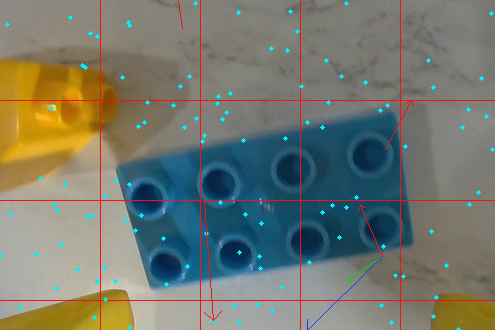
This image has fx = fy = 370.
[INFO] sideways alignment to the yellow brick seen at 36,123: 4.8 centimeters left.
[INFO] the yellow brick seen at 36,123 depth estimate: 7.2 centimeters.
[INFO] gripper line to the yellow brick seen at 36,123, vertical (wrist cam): 5.0 centimeters up.
